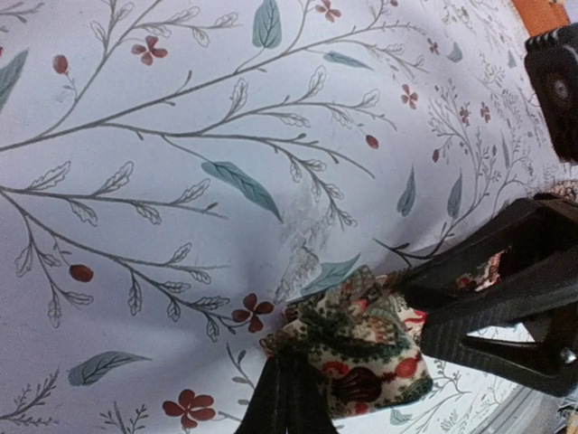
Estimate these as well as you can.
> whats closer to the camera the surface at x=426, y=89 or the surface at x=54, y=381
the surface at x=54, y=381
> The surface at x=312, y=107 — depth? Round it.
12cm
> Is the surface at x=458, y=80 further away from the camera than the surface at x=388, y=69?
yes
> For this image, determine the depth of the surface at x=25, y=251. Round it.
7cm
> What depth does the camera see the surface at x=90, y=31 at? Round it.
8cm
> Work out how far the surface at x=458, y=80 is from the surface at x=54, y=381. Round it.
27cm
